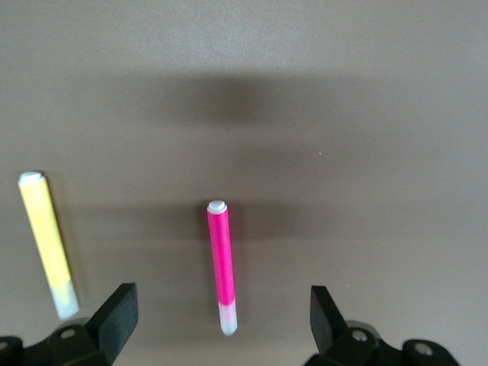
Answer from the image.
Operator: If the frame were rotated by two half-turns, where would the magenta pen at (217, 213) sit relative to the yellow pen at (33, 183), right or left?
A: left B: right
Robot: B
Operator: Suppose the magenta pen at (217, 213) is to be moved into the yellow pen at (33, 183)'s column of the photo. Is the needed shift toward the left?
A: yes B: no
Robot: A
